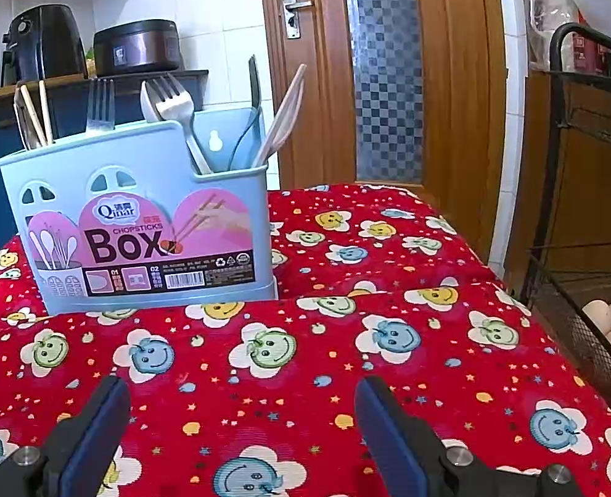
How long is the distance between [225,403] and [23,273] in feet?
1.033

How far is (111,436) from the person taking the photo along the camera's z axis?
0.264 feet

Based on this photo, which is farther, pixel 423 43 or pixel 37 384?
pixel 423 43

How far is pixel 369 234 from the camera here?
0.384 meters

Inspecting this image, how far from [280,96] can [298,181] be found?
337 millimetres

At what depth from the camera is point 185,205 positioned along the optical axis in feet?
0.736

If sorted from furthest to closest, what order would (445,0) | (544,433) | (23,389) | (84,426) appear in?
(445,0) → (23,389) → (544,433) → (84,426)

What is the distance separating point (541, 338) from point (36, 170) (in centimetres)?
35.6

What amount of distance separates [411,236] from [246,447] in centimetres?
27.5

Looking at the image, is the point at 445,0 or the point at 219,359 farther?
the point at 445,0

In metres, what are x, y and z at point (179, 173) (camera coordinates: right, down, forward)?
(-0.074, -0.046, 0.215)

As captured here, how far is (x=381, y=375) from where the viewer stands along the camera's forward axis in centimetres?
19.4

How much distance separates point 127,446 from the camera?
5.87 inches

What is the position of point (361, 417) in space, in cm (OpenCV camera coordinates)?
(1.8, 4.9, 10.4)

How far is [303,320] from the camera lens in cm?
23.1

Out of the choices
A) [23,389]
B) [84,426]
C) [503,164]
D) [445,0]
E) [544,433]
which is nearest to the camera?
[84,426]

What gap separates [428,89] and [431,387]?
128.4 centimetres

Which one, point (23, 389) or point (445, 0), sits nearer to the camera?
point (23, 389)

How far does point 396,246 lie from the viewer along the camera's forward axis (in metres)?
0.353

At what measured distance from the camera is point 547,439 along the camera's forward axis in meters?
0.136

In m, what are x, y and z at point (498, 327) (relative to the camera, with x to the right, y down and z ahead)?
(0.133, 0.049, 0.229)

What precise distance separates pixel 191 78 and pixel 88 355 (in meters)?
1.335

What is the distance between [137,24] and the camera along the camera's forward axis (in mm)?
1028
